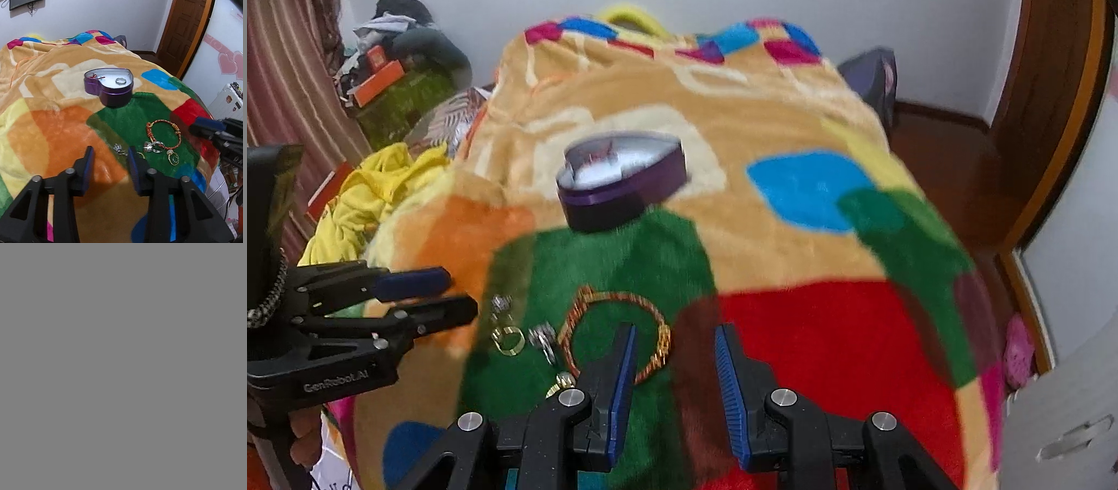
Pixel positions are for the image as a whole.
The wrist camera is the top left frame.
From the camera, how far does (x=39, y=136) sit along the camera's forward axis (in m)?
0.104

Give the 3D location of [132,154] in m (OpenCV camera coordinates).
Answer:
(0.010, 0.031, 0.105)

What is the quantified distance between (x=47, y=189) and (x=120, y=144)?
0.356 ft

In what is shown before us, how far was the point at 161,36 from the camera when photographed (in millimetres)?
1583

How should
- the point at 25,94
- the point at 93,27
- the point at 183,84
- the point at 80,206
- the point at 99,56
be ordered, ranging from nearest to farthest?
the point at 80,206, the point at 25,94, the point at 99,56, the point at 183,84, the point at 93,27

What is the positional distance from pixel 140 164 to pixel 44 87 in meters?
0.233

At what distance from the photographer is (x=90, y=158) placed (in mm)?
98

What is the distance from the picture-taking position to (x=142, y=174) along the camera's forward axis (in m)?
0.080

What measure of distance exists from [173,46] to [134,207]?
214.8 centimetres

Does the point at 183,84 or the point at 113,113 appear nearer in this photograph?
the point at 113,113

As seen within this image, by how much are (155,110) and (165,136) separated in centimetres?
5.4

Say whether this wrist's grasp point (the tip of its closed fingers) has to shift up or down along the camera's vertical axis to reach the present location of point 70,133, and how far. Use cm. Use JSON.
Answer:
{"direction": "up", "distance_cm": 2.0}

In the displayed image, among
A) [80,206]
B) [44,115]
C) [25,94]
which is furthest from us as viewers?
[25,94]

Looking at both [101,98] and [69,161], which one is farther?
[101,98]

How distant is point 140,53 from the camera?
72.40 inches

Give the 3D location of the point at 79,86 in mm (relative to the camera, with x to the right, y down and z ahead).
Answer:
(-87, -75, 224)

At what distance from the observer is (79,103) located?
0.615 ft

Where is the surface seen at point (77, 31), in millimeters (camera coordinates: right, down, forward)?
(-511, -1095, 1005)

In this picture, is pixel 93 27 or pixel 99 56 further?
pixel 93 27

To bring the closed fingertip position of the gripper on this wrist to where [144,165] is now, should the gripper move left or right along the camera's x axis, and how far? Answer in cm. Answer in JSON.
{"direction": "right", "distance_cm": 3.1}

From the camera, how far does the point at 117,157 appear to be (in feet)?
0.450

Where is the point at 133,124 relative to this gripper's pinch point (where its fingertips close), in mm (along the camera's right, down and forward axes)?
(30, -29, 50)

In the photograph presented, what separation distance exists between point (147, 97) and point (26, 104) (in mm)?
216

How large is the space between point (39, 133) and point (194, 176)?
8.79 inches

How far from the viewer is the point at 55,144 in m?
0.107

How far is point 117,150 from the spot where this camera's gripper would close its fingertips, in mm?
17

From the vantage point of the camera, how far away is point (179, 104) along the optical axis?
0.223m
